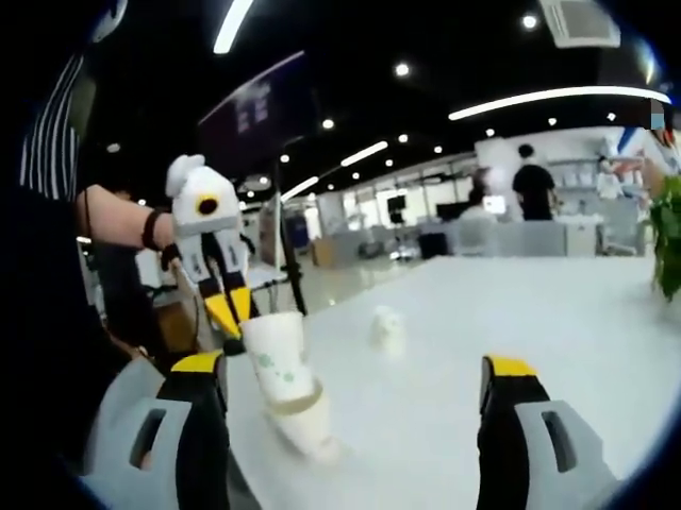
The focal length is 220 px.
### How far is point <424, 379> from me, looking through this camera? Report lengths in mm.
I'd estimate 319 millimeters.

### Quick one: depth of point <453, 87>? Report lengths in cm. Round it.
About 239 centimeters.

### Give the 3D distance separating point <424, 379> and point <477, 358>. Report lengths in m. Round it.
They're about 0.11 meters apart.

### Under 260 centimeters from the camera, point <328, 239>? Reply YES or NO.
NO.

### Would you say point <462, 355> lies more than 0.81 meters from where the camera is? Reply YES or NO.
NO.

